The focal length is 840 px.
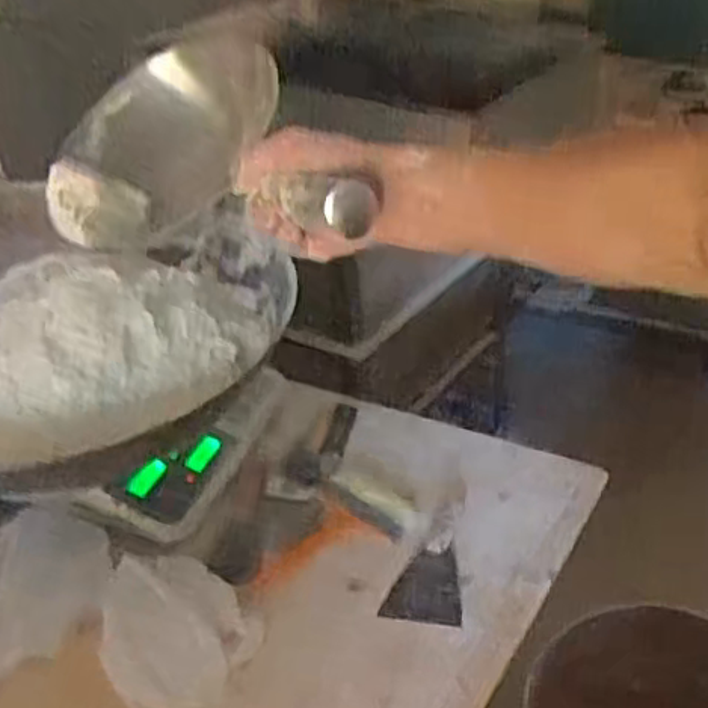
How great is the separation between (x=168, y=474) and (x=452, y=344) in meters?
1.410

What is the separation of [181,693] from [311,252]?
451 mm

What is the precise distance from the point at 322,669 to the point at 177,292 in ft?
1.439

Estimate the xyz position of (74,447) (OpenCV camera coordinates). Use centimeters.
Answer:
(-27.3, 10.1, 90.8)

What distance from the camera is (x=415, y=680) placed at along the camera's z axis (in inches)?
31.52

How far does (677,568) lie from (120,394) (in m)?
1.525

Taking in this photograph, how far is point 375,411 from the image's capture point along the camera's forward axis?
45.55 inches

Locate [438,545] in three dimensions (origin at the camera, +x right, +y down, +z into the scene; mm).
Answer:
(97, 221, 953)

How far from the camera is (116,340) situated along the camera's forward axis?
940 millimetres

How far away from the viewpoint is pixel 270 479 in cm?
107.8

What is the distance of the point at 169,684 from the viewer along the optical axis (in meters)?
0.826

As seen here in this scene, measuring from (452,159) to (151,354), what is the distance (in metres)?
0.483

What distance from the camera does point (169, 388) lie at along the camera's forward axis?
935mm

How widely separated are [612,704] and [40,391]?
3.420 feet

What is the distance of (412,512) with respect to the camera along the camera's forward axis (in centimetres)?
100.2

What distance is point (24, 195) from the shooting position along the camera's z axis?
1.152m

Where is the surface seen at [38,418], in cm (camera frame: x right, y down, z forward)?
(-30.2, 7.3, 90.3)

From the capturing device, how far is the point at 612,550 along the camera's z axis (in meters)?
1.983
